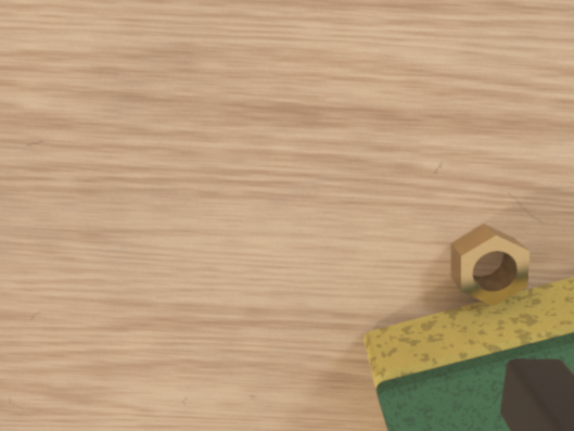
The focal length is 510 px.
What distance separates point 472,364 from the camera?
135 mm

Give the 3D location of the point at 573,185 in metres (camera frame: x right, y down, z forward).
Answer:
(0.084, -0.009, 0.150)

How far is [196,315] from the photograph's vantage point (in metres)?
0.165

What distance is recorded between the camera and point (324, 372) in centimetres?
17.1

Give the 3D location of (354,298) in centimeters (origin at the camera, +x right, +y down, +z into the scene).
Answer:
(2.1, 2.6, 16.2)

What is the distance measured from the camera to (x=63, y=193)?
15.2cm

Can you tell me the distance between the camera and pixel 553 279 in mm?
160

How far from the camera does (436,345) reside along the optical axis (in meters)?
0.147

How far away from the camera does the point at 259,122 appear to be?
5.70 inches

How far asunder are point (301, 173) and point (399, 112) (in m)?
0.033

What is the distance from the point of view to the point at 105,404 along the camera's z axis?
176mm

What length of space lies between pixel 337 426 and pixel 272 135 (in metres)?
0.102
